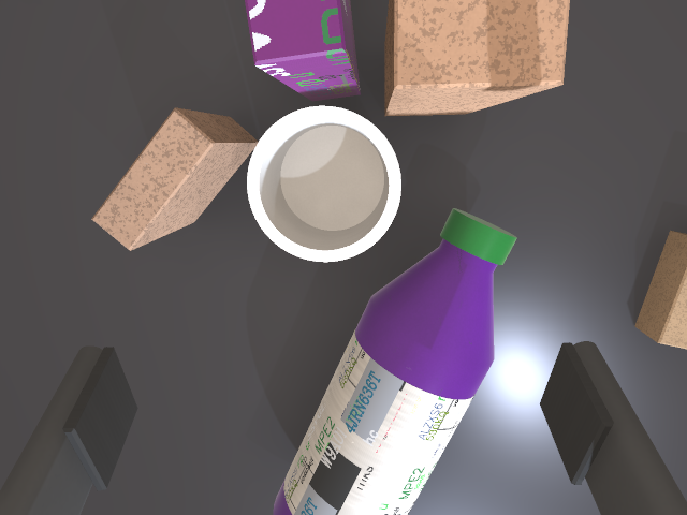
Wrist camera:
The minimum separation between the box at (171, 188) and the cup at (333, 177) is 0.4 in.
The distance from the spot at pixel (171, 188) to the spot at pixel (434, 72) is 4.3 in.
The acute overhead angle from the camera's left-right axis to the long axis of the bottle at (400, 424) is 67 degrees.
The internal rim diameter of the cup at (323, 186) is 2.1 in.
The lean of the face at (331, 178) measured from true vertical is 90 degrees.
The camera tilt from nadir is 14 degrees.
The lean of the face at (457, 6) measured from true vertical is 90 degrees.
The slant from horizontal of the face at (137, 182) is 0 degrees.
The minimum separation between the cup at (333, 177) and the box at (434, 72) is 0.3 in.
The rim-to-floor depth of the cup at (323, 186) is 1.6 in.
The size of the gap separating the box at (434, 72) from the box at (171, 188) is 2.5 in.
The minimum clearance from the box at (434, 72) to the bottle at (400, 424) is 1.6 in.
